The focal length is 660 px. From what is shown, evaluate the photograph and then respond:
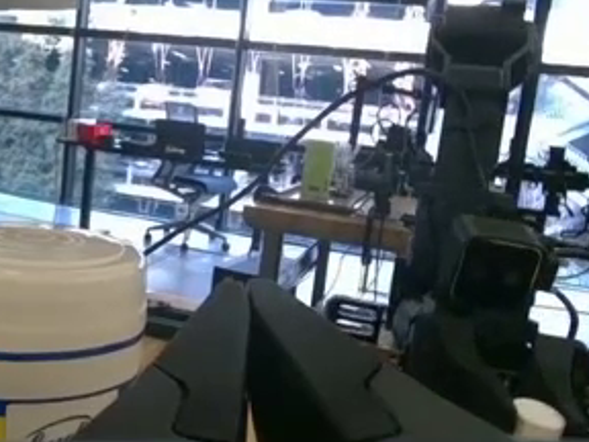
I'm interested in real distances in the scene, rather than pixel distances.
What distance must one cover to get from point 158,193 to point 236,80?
0.976 m

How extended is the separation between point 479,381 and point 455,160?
0.237m

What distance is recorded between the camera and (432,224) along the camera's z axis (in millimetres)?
471

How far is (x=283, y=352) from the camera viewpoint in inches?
3.23

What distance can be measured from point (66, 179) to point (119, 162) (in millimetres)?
535

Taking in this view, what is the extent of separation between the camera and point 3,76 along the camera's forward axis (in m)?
4.977

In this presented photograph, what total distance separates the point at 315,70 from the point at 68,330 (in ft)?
14.663

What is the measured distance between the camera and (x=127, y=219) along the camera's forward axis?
4681 millimetres

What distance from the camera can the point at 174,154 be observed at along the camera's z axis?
13.908 feet

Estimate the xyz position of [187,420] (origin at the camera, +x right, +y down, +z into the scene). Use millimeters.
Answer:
(-10, 19, 62)

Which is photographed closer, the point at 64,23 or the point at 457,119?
the point at 457,119

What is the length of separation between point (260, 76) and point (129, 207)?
1320 mm

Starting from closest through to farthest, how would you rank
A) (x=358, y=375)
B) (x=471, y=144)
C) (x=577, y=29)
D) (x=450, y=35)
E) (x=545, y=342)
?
(x=358, y=375) → (x=545, y=342) → (x=471, y=144) → (x=450, y=35) → (x=577, y=29)

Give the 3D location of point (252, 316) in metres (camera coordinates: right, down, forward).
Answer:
(-0.006, 0.013, 0.091)

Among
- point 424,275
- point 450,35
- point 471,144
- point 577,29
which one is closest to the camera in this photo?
point 424,275

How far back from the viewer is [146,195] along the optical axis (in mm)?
4644

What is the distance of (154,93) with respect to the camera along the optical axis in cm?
481.0

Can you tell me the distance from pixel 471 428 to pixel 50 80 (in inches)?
210.03

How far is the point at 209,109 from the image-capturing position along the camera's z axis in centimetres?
474.0

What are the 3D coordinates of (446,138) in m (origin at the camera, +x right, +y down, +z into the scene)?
(0.116, -0.065, 0.542)

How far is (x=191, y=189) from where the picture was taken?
456.6 cm

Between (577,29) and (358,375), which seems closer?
(358,375)

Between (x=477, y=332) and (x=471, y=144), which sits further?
(x=471, y=144)
